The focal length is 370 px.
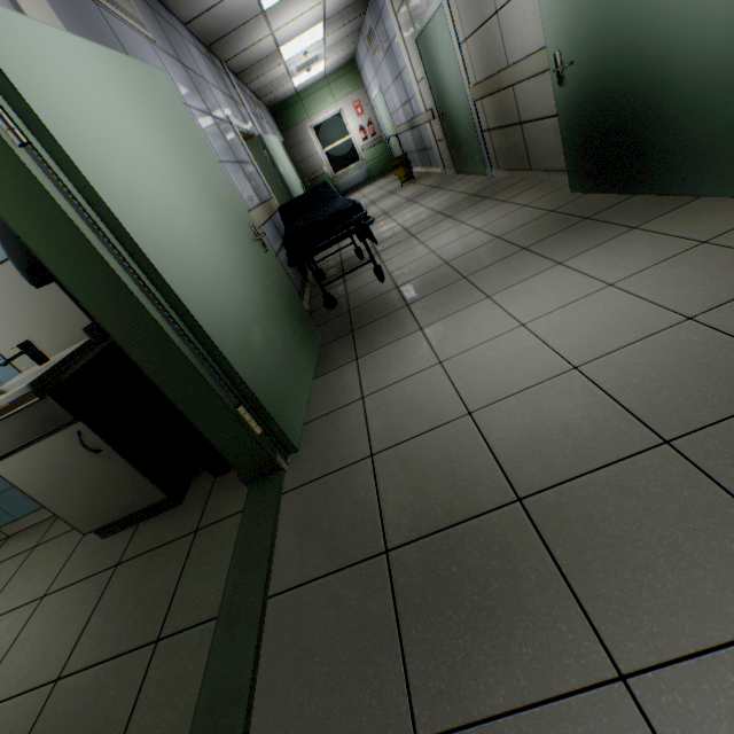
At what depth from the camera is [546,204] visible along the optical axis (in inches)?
135

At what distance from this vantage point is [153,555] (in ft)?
6.18

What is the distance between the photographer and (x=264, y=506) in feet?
5.79

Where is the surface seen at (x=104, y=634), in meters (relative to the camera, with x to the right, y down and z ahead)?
(-1.14, 1.17, 1.60)

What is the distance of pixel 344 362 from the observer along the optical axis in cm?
267

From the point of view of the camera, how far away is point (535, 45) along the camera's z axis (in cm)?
327

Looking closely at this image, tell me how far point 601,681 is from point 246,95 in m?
9.72

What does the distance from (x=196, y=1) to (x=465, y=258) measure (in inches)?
177

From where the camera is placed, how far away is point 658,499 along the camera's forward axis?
107 cm

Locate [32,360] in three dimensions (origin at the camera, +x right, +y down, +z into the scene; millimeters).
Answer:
(-1987, -37, 2182)

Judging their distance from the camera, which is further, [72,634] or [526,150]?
[526,150]

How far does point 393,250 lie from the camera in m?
4.51

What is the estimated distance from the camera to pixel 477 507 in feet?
4.27

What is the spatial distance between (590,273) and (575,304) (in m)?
0.34

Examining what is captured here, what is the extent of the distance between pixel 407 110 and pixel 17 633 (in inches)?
383

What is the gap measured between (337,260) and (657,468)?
4877mm

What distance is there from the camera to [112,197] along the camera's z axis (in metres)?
1.39

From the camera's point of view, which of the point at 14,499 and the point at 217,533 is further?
the point at 14,499

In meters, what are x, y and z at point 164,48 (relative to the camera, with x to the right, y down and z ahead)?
(-1.87, -2.93, 3.38)

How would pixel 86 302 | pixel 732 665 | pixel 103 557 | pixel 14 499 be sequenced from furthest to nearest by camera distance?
1. pixel 14 499
2. pixel 103 557
3. pixel 86 302
4. pixel 732 665

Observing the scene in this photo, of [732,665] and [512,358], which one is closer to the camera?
[732,665]

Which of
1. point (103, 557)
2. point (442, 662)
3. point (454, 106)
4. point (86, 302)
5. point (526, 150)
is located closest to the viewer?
point (442, 662)

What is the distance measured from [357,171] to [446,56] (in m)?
8.07
